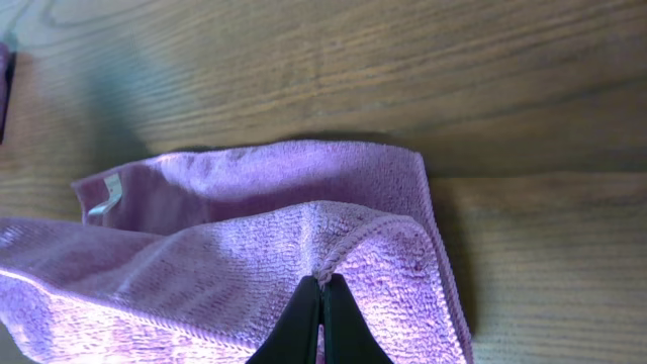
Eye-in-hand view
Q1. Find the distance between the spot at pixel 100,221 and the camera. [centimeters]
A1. The spot at pixel 100,221 sits about 26.2 cm away.

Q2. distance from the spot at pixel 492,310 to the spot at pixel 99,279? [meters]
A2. My estimate is 0.202 m.

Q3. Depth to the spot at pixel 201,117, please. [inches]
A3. 9.5 in, roughly.

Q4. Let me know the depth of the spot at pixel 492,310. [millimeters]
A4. About 149 mm.

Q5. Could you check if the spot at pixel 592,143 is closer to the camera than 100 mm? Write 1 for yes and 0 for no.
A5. 0

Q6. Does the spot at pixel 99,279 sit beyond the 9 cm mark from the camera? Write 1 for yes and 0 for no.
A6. 1

